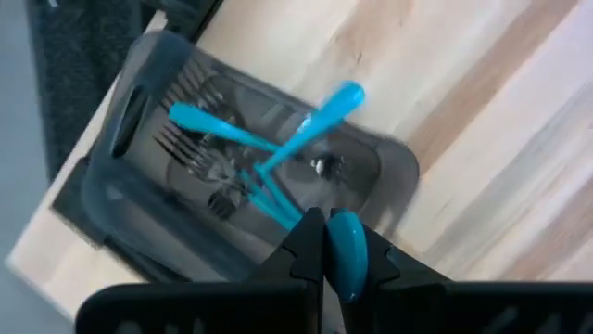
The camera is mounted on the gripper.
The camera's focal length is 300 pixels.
Would you say pixel (510, 88) sits under 300 mm away from the camera?
Options: Yes | No
Yes
Report the depth value at pixel (240, 135).
Options: 380 mm | 261 mm | 811 mm | 556 mm
261 mm
Kindly provide the distance between pixel (240, 135) and pixel (484, 263).
Options: 399 mm | 233 mm | 685 mm | 136 mm
233 mm
Note to self: check how much farther pixel (204, 27) is from the camera than pixel (485, 41).
Options: 34 mm | 132 mm | 260 mm | 68 mm
34 mm
